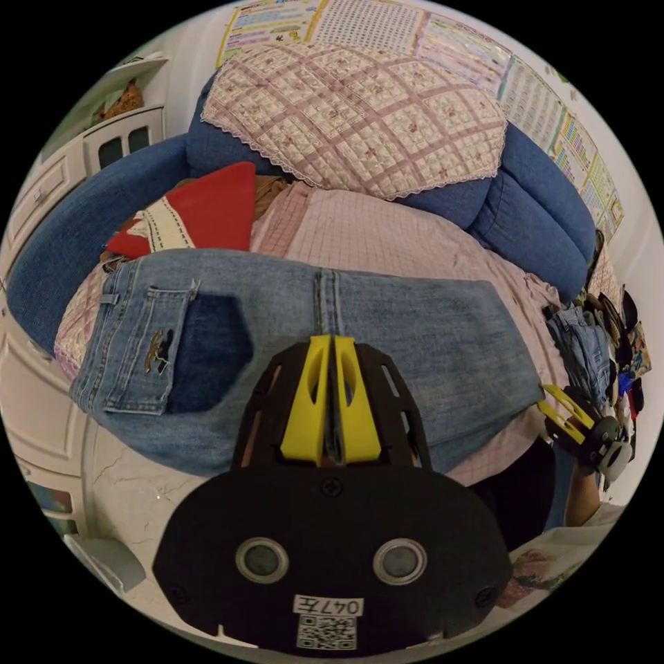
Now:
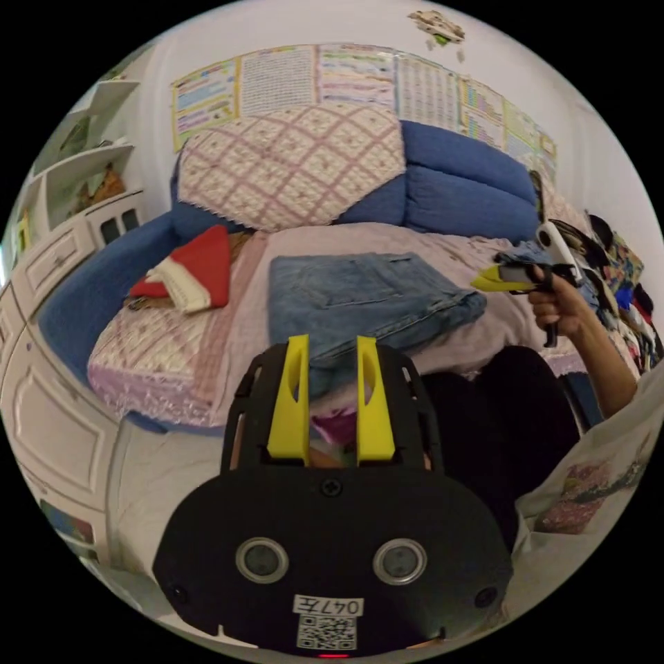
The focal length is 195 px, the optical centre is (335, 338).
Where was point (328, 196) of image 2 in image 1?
[404, 167]
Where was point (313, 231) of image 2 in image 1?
[371, 203]
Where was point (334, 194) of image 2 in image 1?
[413, 166]
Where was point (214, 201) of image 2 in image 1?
[248, 128]
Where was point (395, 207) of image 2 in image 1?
[472, 210]
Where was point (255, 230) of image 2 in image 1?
[295, 179]
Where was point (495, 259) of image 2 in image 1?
[544, 312]
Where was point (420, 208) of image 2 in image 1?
[496, 223]
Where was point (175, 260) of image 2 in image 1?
[171, 204]
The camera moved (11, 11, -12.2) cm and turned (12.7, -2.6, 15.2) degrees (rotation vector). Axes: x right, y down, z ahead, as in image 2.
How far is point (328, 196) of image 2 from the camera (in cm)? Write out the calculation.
In image 1: (404, 167)
Lens distortion: too large to triangulate
Depth by eye ≈ 57.5 cm
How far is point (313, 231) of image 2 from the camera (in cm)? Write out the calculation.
In image 1: (371, 203)
Lens distortion: too large to triangulate
Depth by eye ≈ 59.9 cm
